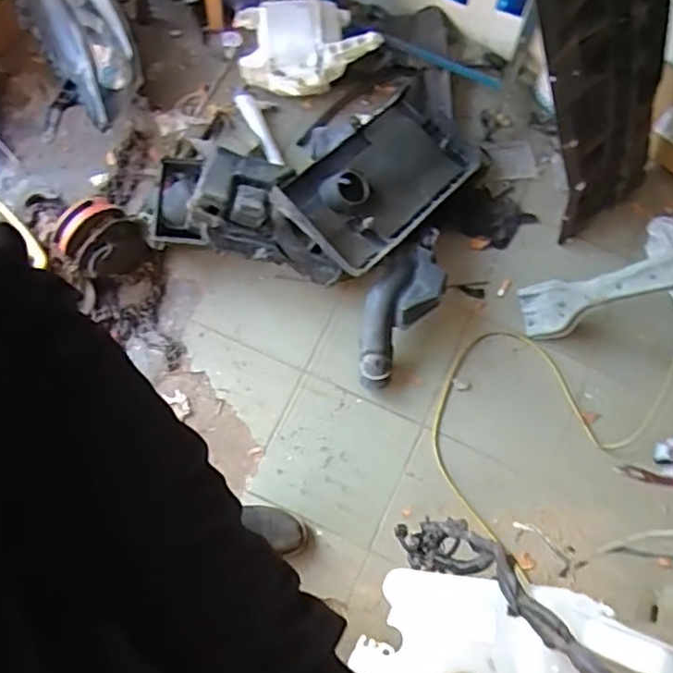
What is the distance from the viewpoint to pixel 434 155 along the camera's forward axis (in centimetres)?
154.4

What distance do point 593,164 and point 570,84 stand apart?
0.285 metres

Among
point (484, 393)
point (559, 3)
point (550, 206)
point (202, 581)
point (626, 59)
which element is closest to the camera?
point (202, 581)

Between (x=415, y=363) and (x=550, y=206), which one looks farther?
(x=550, y=206)

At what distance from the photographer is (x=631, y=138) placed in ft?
4.610

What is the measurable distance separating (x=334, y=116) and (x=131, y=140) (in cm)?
50.2

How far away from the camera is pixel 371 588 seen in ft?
4.263

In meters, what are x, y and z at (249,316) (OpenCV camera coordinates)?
(-0.206, -0.044, 1.491)

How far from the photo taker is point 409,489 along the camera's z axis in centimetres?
137.5

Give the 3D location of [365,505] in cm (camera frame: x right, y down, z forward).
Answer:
(6.4, 37.3, 136.2)

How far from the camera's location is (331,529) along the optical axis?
53.14 inches

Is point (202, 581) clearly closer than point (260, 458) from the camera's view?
Yes

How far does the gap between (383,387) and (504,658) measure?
89.7 cm

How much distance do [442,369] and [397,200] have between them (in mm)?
405

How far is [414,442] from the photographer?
1407mm

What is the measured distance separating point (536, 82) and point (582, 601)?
4.935 feet

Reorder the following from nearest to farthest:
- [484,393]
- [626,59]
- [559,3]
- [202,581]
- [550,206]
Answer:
[202,581] < [559,3] < [626,59] < [484,393] < [550,206]

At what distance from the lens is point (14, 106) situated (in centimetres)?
159.5

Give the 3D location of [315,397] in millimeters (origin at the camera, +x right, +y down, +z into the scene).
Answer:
(-47, 143, 1433)

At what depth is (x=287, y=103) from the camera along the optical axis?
5.319ft

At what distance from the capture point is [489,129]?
63.68 inches

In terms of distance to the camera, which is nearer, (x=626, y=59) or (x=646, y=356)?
(x=626, y=59)

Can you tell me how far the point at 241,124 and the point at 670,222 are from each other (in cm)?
109.7
